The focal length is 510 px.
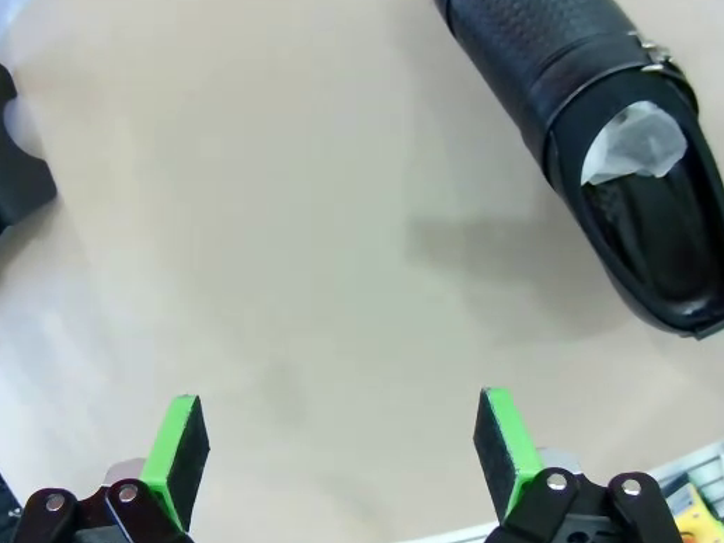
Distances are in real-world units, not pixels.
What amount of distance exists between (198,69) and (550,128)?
0.827 feet

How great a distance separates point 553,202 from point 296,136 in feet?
0.54

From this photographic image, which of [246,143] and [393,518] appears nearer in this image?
[246,143]

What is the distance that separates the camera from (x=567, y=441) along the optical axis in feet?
1.02

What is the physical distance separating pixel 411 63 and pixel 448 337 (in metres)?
0.17

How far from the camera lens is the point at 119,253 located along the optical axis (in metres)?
0.40

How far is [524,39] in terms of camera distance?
0.20 m

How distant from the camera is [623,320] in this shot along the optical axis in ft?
0.93

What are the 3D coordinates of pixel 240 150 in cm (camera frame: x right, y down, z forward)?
(-8.3, -8.3, 33.6)

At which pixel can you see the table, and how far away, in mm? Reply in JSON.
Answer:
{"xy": [279, 192], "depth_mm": 335}

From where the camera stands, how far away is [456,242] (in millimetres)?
305

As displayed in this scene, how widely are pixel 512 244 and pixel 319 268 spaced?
127mm

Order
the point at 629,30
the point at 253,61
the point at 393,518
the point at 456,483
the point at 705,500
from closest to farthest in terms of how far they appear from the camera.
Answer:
the point at 629,30 < the point at 253,61 < the point at 456,483 < the point at 393,518 < the point at 705,500

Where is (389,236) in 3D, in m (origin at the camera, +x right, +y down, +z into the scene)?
(0.017, -0.022, 0.318)

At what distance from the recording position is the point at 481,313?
31.1 centimetres

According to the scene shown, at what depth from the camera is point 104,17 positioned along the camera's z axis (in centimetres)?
34.5

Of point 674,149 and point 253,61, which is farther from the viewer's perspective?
point 253,61

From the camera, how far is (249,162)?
1.103 feet
